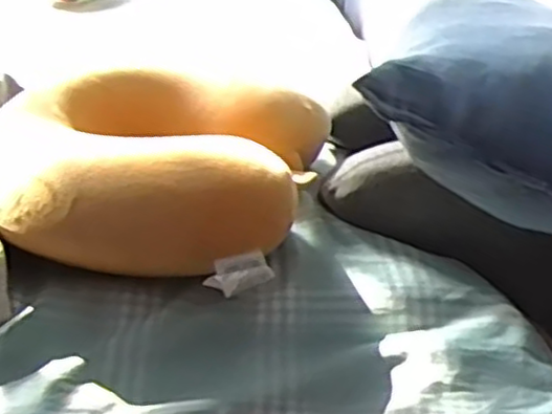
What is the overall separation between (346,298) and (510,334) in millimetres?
114

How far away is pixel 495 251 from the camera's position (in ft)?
1.98

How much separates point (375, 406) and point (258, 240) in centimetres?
15.3

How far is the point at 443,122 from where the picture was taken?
1.388 ft

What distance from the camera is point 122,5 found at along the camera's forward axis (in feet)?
4.28

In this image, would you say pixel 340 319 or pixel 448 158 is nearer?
pixel 448 158

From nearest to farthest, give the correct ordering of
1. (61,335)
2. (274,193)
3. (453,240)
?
1. (61,335)
2. (274,193)
3. (453,240)

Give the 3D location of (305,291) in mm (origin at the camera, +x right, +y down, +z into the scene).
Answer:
(21, 60, 542)

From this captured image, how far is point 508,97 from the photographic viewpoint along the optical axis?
435 millimetres

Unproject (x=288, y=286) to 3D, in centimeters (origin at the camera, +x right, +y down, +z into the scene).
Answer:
(0.9, 5.6, 54.3)

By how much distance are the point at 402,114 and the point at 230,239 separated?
7.50 inches

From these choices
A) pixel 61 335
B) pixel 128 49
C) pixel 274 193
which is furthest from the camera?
pixel 128 49

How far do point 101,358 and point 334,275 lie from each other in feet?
0.57

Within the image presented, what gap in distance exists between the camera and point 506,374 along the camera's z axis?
50.2 cm

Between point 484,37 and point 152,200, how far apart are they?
24.1 centimetres

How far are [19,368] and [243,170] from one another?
7.67 inches

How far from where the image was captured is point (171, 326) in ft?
1.70

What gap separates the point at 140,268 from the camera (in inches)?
21.86

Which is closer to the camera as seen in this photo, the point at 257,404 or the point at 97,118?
the point at 257,404

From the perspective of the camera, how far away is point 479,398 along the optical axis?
48.9 cm

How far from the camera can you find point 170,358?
49.8 centimetres

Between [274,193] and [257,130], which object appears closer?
[274,193]

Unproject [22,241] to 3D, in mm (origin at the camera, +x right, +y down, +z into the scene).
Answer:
(-176, 24, 526)
